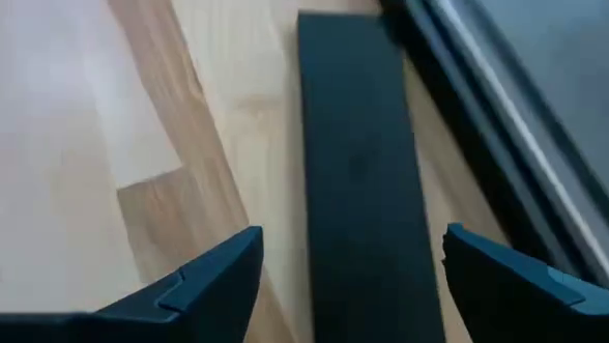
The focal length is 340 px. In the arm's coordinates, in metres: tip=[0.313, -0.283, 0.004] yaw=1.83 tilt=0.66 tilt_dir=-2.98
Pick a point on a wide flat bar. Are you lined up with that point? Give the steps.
Wide flat bar: at (368, 207)
Spot straight below the gripper: (353, 252)
Error right in the picture: about 0.006 m
Error up in the picture: about 0.018 m
Picture right, in the arm's axes = (cos(yaw), sin(yaw)) = (cos(1.83), sin(1.83)) = (-0.256, 0.967)
Picture up, in the arm's axes = (-sin(yaw), cos(yaw)) = (-0.967, -0.256)
Move = error right * picture right + error up * picture up = 0.006 * (-0.256, 0.967) + 0.018 * (-0.967, -0.256) = (-0.019, 0.001) m
Goal = tip + move = (0.313, -0.283) + (-0.019, 0.001) = (0.294, -0.282) m
Distance to move = sqrt((-0.019)^2 + 0.001^2) = 0.019 m
Lined up (within 0.02 m)? 0.019 < 0.02, so yes
